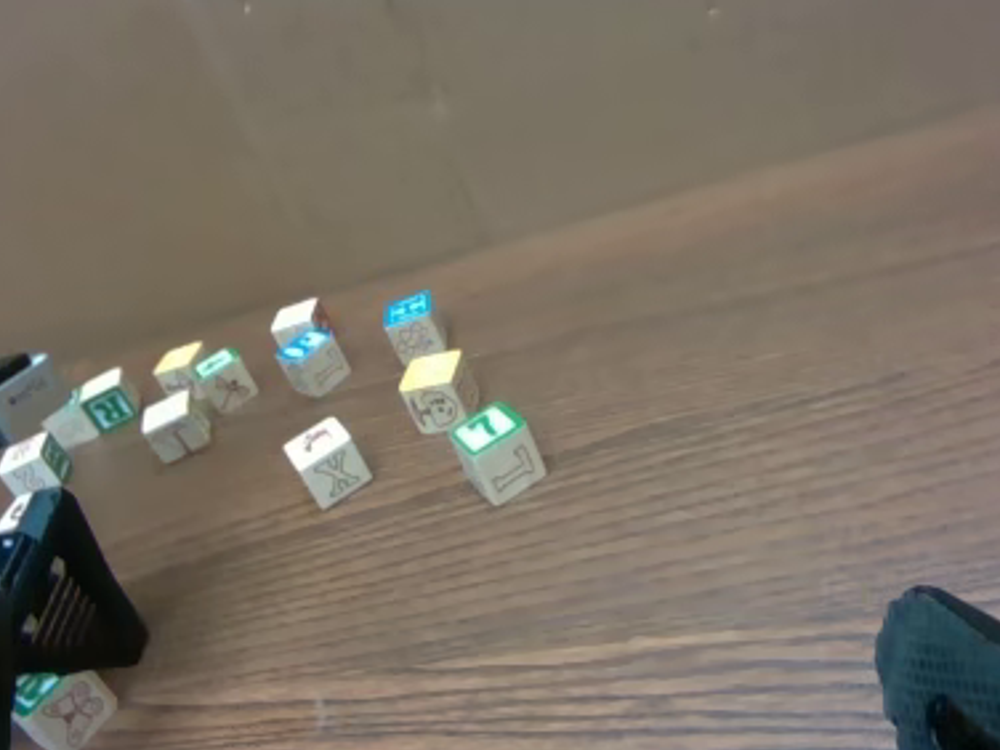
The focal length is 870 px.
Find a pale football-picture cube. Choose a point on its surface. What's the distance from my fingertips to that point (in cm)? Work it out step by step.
Where the fingertips would meet: pixel (469, 630), depth ≈ 9.5 cm
Pale football-picture cube: pixel (323, 450), depth ≈ 43.2 cm
Forward = object depth - fingertip depth = 43.2 - 9.5 = 33.7 cm
Right of the fingertips ≈ -7.4 cm
Down from the fingertips ≈ 3.4 cm
Distance = sqrt(forward^2 + right^2 + down^2) = sqrt(33.7^2 + (-7.4)^2 + 3.4^2) = 34.7 cm
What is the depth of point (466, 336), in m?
0.544
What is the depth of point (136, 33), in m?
0.618
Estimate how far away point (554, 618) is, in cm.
32.5
